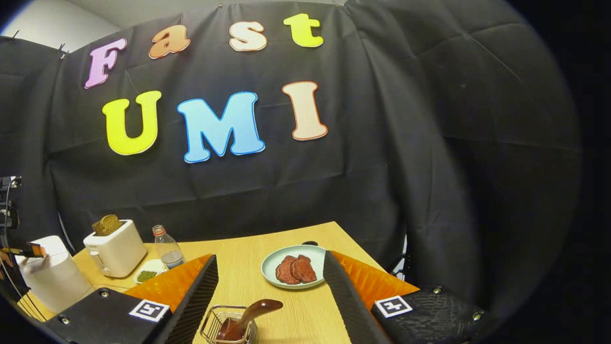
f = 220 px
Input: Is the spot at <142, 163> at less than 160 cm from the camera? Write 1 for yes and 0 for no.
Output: 1
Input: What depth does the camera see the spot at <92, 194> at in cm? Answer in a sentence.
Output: It's 62.9 cm away.
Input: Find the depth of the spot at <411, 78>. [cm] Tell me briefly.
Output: 73.0 cm, roughly.
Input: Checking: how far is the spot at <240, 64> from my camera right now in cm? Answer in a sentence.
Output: Its depth is about 80.9 cm.
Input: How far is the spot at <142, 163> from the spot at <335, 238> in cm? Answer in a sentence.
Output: That's roughly 84.0 cm.
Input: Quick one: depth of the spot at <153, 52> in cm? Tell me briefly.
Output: 67.5 cm or so.
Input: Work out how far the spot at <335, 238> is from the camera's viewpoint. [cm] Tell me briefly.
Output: Somewhere near 65.6 cm.
